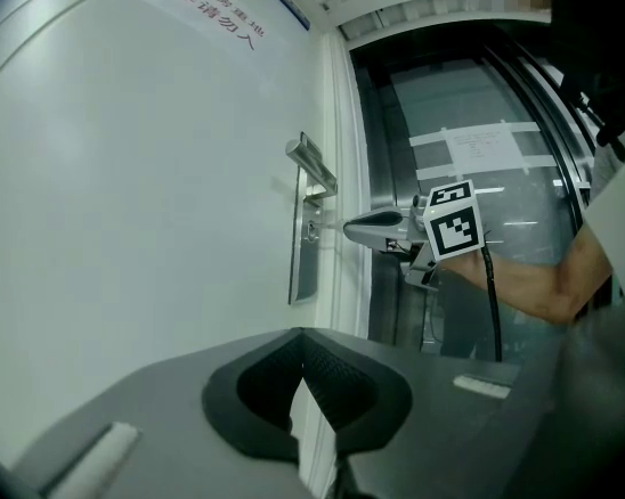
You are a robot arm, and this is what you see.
[request] What distance is the plate at (302,247) from the camera at (inches)?
[reply] 11.4
[request] Which of the point at (349,163) and the point at (176,281) is at the greater distance from the camera?
[reply] point at (349,163)
[request] Estimate the real-world distance between the point at (349,163) and the plate at (302,247). Give it in inches.
[reply] 10.3
[request] Can you estimate how far the point at (274,166) is from the point at (146,297) (inches)?
[reply] 9.3
[request] The point at (422,330): less than 32 in from camera? True or false?
[reply] true
[request] Tell me how far it is between the point at (176,281) and the point at (236,263). Give it in inches.
[reply] 2.8
[request] Find the depth of the point at (443,259). Give it in inches.
[reply] 7.3
